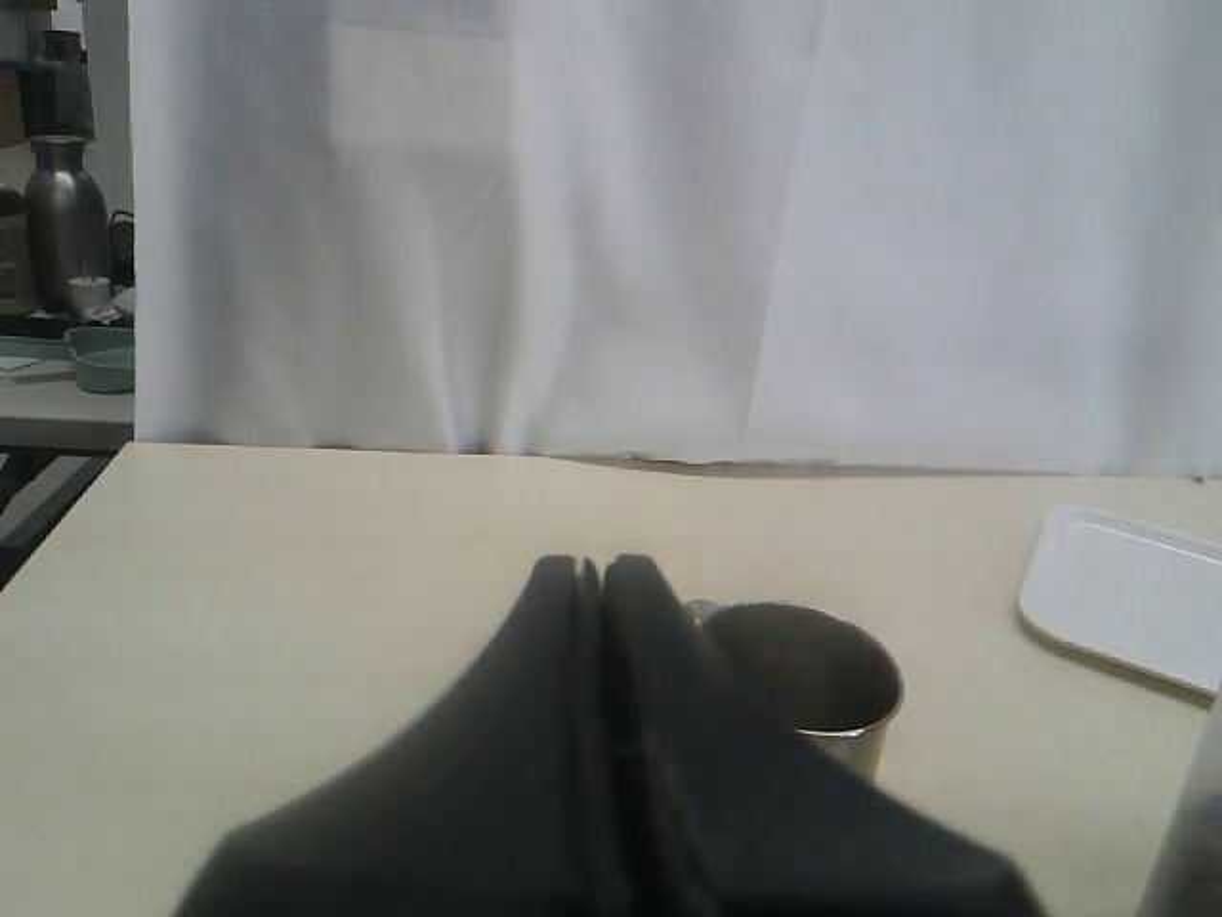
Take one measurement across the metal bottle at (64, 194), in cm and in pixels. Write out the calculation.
Actual span ≈ 15.6 cm
Endpoints: (59, 136), (73, 277)
Span in the image = √((73 - 59)² + (277 - 136)²) = 142 px
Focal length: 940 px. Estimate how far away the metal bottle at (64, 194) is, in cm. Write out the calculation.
Distance from the camera = focal length · actual span / span in the image = 940 · 15.6 / 142 = 103.3 cm
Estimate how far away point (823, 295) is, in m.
0.685
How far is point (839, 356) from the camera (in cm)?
70.4
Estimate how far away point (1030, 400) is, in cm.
74.0
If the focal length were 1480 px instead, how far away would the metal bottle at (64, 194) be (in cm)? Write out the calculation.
Distance from the camera = focal length · actual span / span in the image = 1480 · 15.6 / 142 = 162.6 cm
